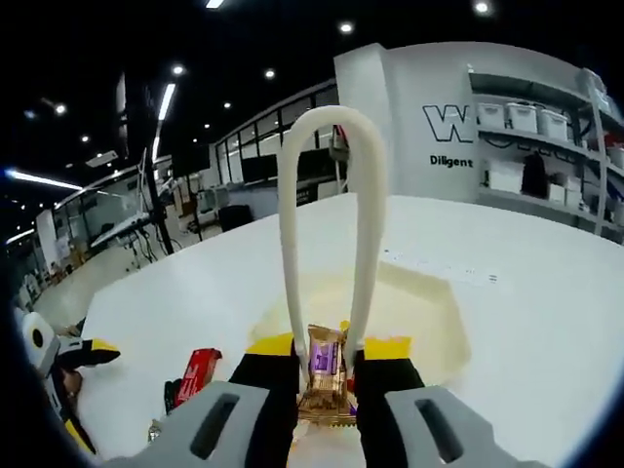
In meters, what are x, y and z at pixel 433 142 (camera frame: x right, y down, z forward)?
(1.279, -1.183, 1.957)

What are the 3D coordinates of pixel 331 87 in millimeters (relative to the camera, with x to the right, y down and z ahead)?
(133, -2650, 2746)

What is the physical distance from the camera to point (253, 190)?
89.98 inches

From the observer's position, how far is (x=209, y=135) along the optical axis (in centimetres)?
429.9

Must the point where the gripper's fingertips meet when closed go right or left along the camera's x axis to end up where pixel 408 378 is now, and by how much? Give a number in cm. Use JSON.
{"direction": "right", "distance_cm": 2.3}

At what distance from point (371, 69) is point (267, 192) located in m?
1.986

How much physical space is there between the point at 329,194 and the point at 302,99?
2241 mm

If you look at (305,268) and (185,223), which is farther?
(185,223)

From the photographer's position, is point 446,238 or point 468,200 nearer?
point 446,238

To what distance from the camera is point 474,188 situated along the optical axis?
1840 mm

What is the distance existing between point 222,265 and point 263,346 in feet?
1.205

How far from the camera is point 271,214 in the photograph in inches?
86.37

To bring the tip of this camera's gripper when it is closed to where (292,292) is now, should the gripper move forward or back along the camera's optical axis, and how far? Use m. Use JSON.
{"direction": "back", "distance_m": 0.055}

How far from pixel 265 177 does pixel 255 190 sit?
486 millimetres

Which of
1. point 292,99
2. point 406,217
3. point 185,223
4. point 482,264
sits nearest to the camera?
point 482,264

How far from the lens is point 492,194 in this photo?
129.5cm

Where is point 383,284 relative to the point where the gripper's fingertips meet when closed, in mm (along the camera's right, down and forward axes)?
(70, 0, 143)

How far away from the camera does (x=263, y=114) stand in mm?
3731

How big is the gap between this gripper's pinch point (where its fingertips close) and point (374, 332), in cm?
9.1

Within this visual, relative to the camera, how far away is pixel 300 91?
9.865 feet

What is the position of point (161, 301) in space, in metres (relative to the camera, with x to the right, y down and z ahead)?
(-0.298, 0.106, 0.279)

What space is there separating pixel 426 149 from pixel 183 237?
424.6 cm

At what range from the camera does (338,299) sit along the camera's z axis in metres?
0.259

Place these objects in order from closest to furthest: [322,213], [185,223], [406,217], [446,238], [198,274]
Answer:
1. [198,274]
2. [446,238]
3. [406,217]
4. [322,213]
5. [185,223]

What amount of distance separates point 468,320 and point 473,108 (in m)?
1.889

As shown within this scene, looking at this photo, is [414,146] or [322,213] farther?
[414,146]

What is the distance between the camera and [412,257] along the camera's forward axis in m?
0.349
